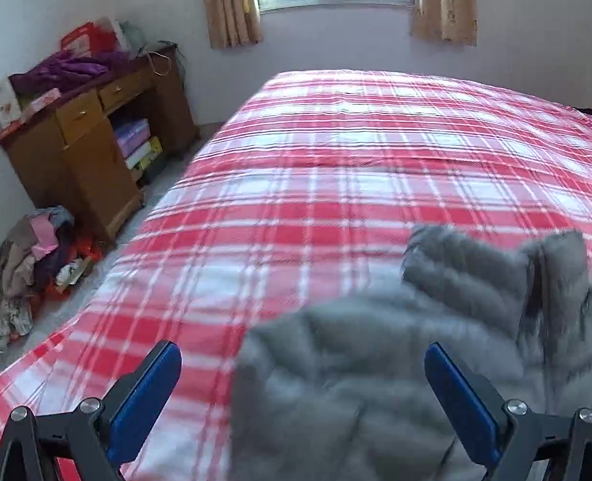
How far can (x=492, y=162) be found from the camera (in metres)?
0.398

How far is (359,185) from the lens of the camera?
372 mm

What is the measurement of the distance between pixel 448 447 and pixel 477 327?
0.308 ft

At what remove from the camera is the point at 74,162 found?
0.969m

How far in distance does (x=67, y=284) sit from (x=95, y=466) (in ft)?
4.688

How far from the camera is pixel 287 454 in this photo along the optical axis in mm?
122

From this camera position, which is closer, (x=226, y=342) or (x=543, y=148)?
(x=226, y=342)

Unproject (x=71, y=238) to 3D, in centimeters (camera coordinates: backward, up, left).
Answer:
(-112.8, 3.0, 109.1)

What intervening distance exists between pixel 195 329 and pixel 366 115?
52.4 cm

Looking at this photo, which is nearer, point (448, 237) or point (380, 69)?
point (448, 237)

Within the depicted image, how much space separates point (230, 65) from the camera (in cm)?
164.1

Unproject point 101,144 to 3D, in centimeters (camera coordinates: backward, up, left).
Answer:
(-110.2, 45.8, 90.1)

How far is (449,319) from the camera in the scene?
18.6cm

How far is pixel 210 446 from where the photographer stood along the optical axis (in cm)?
16.5

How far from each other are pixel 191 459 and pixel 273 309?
0.142m

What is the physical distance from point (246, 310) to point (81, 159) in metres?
1.244

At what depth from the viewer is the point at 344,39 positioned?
1448mm

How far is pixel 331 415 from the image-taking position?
0.438ft

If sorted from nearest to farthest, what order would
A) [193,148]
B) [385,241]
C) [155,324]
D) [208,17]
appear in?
[155,324]
[385,241]
[208,17]
[193,148]

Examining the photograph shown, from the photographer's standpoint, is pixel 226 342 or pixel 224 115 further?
pixel 224 115

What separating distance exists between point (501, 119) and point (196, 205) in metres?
0.702

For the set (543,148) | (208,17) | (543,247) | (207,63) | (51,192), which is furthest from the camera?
(207,63)

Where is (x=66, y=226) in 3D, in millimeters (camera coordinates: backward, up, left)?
(-1110, 86, 1107)
